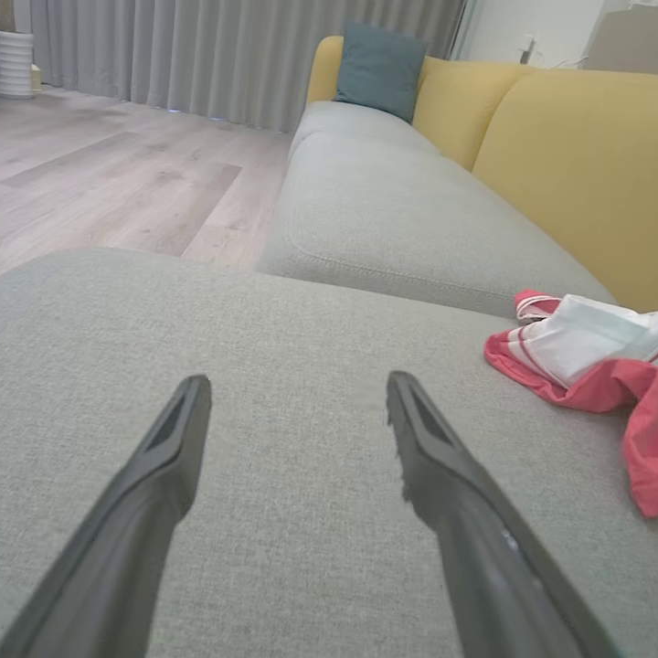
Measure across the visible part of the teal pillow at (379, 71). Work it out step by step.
Physical span ~ 42.3 cm
Endpoints: (341, 64), (417, 79)
Span in pixels = sqrt((417 - 341)**2 + (79 - 64)**2) = 77 px
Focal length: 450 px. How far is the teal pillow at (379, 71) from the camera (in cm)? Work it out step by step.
Distance from the camera = focal length * physical span / span in pixels = 450 * 42.3 / 77 = 247.2 cm
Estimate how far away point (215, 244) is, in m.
1.409
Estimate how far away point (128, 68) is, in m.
3.240
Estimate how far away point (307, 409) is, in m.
0.278
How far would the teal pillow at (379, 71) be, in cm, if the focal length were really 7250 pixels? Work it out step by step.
Distance from the camera = focal length * physical span / span in pixels = 7250 * 42.3 / 77 = 3982.8 cm
